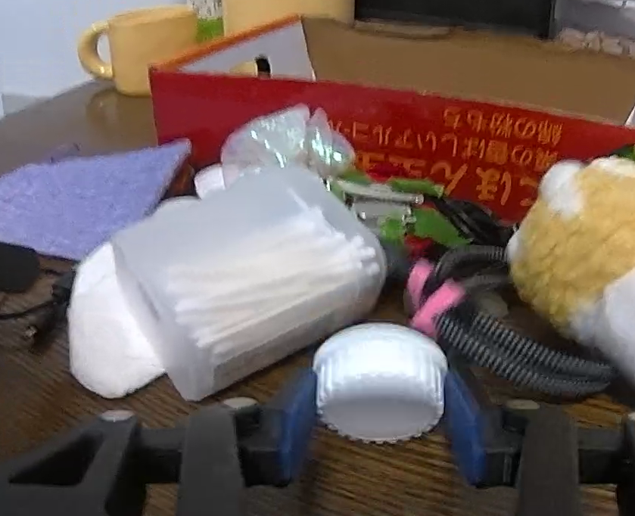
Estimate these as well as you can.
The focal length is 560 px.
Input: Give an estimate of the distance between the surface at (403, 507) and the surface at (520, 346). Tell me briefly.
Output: Approximately 6.6 cm.
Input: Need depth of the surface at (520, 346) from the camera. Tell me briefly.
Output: 17.7 cm, roughly.
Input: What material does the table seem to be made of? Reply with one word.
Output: Wood
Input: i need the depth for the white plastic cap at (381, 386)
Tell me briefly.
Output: Close to 13.6 cm.
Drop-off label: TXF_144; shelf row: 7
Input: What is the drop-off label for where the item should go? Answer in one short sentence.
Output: The drop-off label is TXF_144.
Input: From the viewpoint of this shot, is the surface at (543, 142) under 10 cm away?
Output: no
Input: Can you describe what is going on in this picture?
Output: A gripper with blue pads is closed around a ribbed white cap above a cluttered dark wooden table. Behind it are a clear container of cotton swabs, a black cable, part of a fluffy tan-and-white object and a purple cloth. A red box with Japanese writing and a mug stand further back.
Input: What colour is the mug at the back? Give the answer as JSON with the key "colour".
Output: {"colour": "yellow"}
